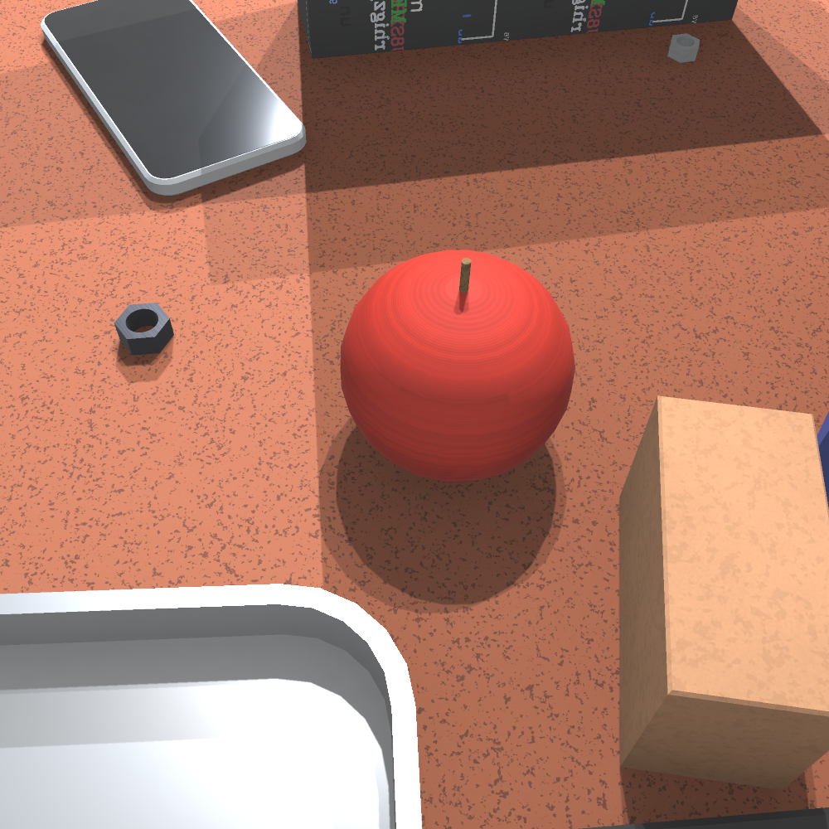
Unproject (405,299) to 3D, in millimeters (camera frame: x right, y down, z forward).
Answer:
(-2, -31, 248)

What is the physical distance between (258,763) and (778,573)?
0.134m

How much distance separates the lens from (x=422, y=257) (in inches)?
10.35

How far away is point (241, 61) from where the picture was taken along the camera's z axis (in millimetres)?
409

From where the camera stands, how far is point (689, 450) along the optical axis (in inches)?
9.12

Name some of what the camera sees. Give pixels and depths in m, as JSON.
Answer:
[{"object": "phone", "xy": [172, 91], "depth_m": 0.394}, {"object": "box", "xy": [724, 595], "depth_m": 0.207}]

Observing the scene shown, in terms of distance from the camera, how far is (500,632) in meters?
0.256

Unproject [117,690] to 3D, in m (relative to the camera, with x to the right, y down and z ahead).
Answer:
(-0.077, 0.072, 0.240)

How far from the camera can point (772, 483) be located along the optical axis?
0.226 meters

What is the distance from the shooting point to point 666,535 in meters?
0.217

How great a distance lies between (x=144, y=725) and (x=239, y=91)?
10.64 inches

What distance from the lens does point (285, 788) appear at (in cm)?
22.6

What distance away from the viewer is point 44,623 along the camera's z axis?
0.238 m

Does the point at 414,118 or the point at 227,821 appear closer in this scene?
the point at 227,821

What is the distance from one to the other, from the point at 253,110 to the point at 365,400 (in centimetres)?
19.0

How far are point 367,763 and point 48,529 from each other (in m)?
0.118

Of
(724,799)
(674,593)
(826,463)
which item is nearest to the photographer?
(674,593)

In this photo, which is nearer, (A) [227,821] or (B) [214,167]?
(A) [227,821]
